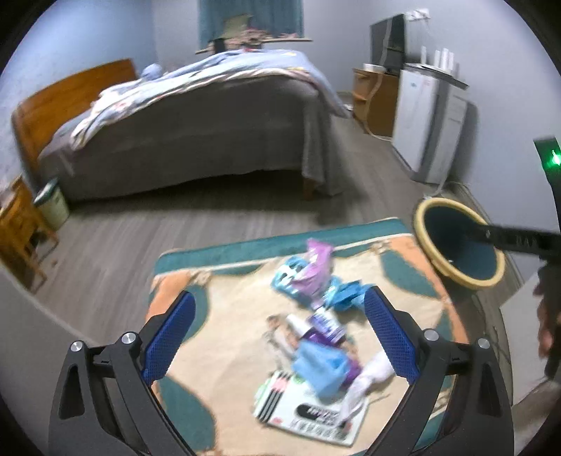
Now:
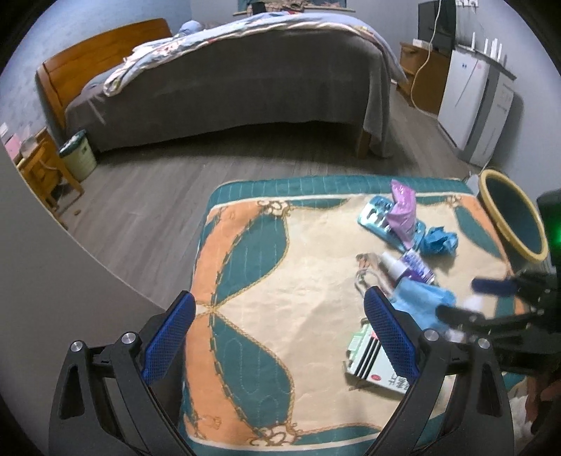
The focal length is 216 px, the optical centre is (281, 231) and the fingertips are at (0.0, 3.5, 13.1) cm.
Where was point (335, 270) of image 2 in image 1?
[248, 331]
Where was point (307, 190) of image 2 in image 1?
[231, 257]
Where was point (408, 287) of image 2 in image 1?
[306, 348]
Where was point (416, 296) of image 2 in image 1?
[312, 357]
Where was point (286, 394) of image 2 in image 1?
[212, 428]
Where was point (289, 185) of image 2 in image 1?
[216, 253]
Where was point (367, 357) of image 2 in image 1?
[269, 404]
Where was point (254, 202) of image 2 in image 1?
[185, 273]
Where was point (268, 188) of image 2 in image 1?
[198, 258]
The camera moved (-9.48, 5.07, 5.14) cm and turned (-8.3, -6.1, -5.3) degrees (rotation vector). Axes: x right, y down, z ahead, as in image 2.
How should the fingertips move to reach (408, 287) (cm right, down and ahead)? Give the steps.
Same point in image 1: (306, 348)
Lens distortion: too large to triangulate
Depth ~ 20.2 cm
Right of the camera ~ 13.9 cm
Down from the camera ~ 6.1 cm
Offset = (right, down, depth) - fingertips = (13.9, 6.1, 20.2) - (0.0, 3.5, 13.1) = (13.9, 2.6, 7.1) cm
Between the fingers? no
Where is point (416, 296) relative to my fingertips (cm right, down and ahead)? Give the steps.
Same point in image 1: (312, 357)
Lens distortion: too large to triangulate
Depth ~ 18.9 cm
Right of the camera ~ 14.4 cm
Down from the camera ~ 6.9 cm
Offset = (right, down, depth) - fingertips = (14.4, 6.9, 18.9) - (0.0, 3.5, 13.1) = (14.4, 3.4, 5.8) cm
Between the fingers? no
